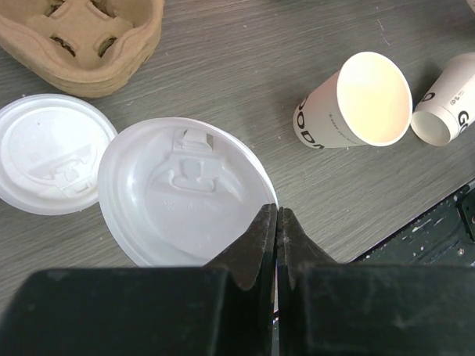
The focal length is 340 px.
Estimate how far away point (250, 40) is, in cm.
38.2
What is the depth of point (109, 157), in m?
0.152
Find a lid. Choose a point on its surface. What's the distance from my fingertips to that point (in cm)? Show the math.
Where the fingertips would meet: pixel (275, 211), depth ≈ 14.9 cm
Lid: pixel (47, 136), depth ≈ 26.1 cm
Forward = object depth − fingertip depth = 26.1 − 14.9 = 11.2 cm
Right of the fingertips ≈ -18.0 cm
Down from the fingertips ≈ -4.4 cm
Total distance = √(forward² + right² + down²) = √(11.2² + (-18.0)² + (-4.4)²) = 21.7 cm
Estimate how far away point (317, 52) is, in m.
0.421
